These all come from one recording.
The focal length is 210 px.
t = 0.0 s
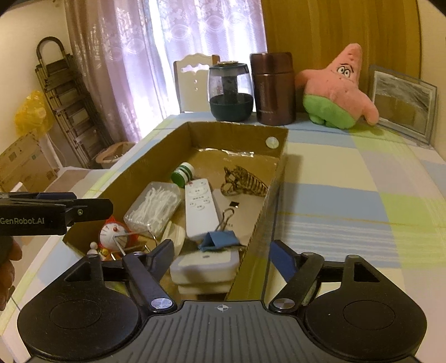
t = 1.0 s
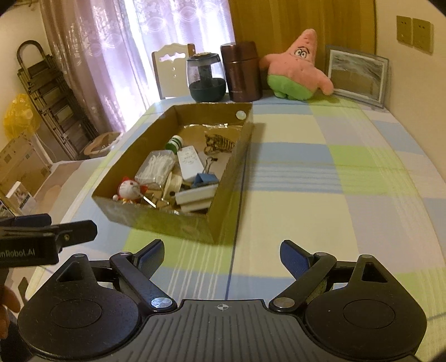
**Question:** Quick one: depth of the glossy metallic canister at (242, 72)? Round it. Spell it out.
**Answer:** fifty-five centimetres

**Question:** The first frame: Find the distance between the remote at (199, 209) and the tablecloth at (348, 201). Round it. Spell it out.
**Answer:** twenty-two centimetres

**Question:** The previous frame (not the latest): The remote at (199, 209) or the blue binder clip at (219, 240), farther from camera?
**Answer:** the remote

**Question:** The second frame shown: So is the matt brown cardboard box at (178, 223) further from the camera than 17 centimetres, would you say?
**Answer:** yes

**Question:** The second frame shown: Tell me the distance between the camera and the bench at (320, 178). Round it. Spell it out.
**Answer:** thirty-four centimetres

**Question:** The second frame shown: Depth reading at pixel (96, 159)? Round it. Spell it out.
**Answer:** one hundred six centimetres

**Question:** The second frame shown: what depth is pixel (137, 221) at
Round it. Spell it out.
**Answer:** thirty centimetres

